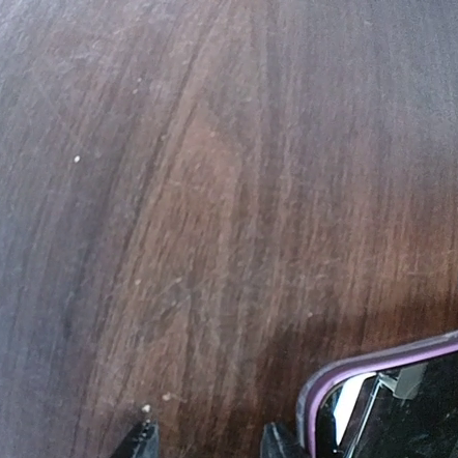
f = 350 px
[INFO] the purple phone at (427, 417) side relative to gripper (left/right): Right.
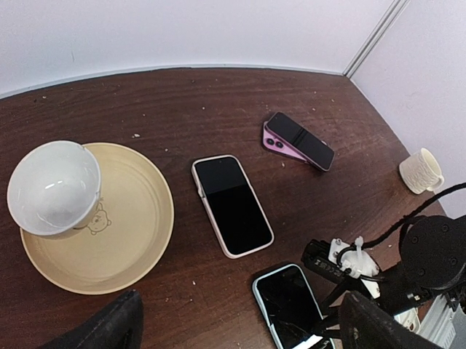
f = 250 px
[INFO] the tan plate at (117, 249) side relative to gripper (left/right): Left.
